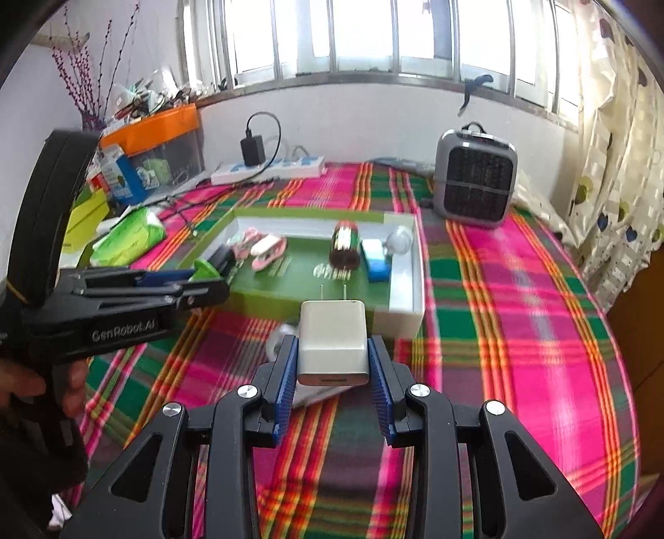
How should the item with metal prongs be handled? Grip it by its plastic sides and avoid bending the prongs.
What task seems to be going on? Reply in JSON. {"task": "moving a white charger to or from a green and white box"}
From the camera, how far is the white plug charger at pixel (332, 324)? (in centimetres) 11.9 centimetres
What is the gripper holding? A white plug charger.
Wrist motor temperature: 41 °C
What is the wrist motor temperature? The wrist motor temperature is 41 °C.
